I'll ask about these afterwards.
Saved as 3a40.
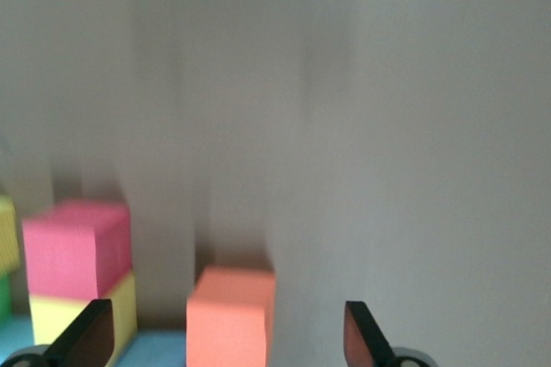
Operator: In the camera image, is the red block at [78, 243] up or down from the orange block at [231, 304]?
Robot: up
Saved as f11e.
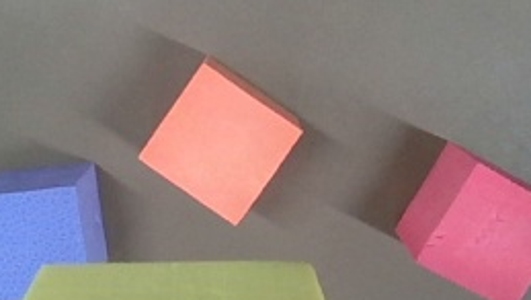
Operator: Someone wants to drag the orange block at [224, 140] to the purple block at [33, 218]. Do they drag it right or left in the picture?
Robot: left
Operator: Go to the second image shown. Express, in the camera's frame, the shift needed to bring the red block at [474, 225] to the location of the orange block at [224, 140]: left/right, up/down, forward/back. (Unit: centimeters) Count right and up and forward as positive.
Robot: [-12.9, 4.3, -0.6]
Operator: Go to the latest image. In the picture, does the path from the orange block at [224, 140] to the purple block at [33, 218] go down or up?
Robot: down
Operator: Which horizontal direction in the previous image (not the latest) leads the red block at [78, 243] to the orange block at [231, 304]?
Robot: right
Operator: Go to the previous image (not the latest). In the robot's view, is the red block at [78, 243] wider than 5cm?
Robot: Yes.
